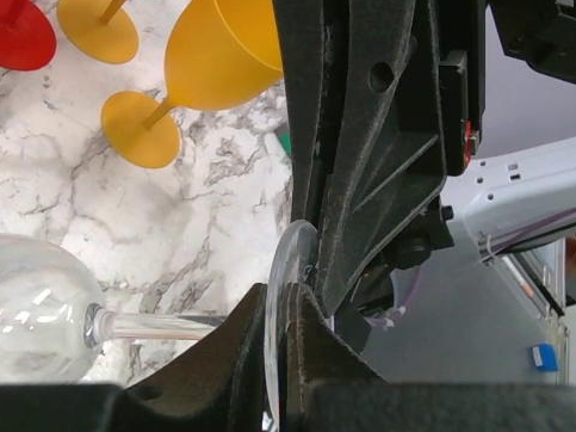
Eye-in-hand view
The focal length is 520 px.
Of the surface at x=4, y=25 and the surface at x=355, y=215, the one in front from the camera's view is the surface at x=355, y=215.
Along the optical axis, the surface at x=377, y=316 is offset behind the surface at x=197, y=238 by 0.13 m.
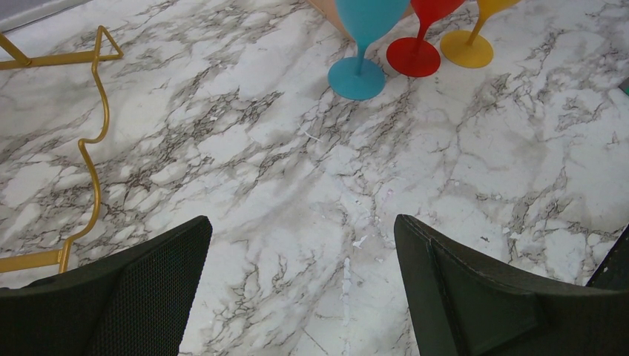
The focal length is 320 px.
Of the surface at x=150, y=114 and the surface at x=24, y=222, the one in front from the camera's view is the surface at x=24, y=222.
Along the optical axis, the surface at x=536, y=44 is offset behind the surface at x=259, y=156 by 0.10 m.
